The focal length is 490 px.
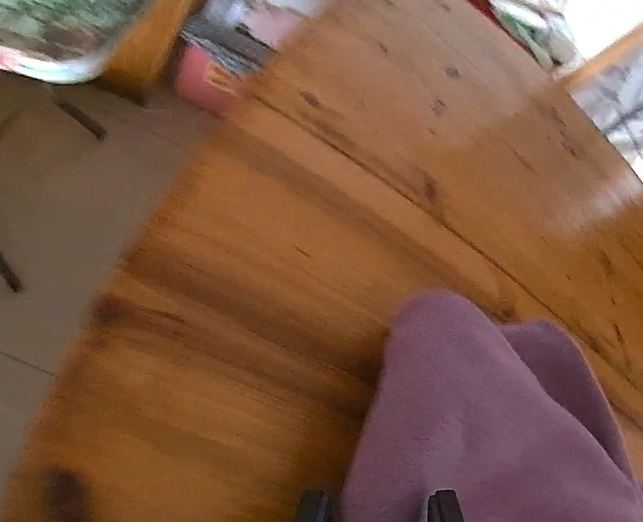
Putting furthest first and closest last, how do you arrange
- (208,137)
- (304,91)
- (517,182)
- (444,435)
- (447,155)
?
(517,182) > (447,155) > (304,91) > (208,137) > (444,435)

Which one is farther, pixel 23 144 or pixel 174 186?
pixel 23 144

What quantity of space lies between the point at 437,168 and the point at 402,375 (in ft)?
0.47

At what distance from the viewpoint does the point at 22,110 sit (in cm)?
92.1

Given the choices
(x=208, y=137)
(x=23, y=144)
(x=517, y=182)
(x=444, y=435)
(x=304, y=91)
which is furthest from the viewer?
(x=23, y=144)

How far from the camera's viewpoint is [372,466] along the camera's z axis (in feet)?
0.44

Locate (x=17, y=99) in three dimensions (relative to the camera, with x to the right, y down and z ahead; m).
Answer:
(-0.695, -0.412, 0.926)

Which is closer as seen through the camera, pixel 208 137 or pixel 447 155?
pixel 208 137

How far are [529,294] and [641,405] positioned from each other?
0.443 feet

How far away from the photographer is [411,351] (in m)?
0.16

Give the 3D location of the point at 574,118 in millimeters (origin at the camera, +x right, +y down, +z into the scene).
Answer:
(275, -177, 489)

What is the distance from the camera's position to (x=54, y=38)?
1.096 ft

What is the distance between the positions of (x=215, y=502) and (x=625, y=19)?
5.172 feet

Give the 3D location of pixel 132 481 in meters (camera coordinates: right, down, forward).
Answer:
(-0.053, 0.056, 0.115)

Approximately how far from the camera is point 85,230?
87.7 cm

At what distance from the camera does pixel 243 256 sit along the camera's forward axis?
169mm

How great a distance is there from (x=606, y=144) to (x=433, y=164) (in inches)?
15.79

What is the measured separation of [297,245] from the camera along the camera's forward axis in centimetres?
18.4

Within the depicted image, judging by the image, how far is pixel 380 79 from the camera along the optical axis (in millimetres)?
278

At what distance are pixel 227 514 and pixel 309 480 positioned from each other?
0.03 m

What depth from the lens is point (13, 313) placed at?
0.73 meters

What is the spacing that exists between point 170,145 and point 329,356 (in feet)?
3.36

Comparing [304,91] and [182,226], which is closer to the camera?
[182,226]
